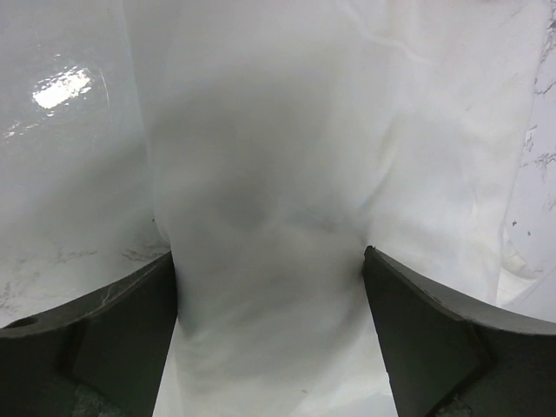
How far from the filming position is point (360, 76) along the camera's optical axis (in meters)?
0.14

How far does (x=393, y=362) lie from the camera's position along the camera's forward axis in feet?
0.37

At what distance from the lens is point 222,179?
0.13 metres

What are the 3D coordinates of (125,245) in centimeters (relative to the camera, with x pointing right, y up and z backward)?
(-6.3, -1.5, -14.2)

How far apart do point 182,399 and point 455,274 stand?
0.15m

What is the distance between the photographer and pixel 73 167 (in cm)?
12.9

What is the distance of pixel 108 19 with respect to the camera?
0.12 meters

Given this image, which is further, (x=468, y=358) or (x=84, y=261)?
(x=84, y=261)

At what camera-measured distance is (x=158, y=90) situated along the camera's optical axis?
0.12 meters

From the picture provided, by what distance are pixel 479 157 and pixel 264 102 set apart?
0.12 meters

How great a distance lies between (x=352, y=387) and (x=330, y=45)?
0.16 meters

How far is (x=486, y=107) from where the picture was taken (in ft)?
0.53

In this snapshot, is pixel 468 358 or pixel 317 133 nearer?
pixel 468 358

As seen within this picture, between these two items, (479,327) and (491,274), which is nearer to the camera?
(479,327)

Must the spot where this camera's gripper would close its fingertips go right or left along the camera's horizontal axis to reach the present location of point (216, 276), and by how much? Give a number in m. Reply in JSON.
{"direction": "left", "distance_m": 0.022}

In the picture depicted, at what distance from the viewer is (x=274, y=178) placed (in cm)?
13.2

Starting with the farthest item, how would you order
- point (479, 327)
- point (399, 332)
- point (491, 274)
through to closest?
point (491, 274) > point (399, 332) > point (479, 327)

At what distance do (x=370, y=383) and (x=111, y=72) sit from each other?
0.19 meters

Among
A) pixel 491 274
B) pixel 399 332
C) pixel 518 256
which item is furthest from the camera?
pixel 518 256

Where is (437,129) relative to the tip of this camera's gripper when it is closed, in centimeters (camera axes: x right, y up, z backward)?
(7.7, 5.8, -0.8)

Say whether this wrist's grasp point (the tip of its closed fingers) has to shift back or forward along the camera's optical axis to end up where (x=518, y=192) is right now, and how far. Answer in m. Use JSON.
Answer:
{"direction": "forward", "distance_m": 0.091}

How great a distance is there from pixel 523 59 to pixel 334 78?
0.10 meters

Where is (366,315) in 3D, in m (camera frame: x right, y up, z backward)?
(0.042, -0.049, -0.157)

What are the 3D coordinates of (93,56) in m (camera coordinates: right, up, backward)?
(-0.068, 0.056, -0.125)

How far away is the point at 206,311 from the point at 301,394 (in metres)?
0.06

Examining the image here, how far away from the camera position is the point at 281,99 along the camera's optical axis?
5.01 inches

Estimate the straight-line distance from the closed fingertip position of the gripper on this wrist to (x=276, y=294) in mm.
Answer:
17
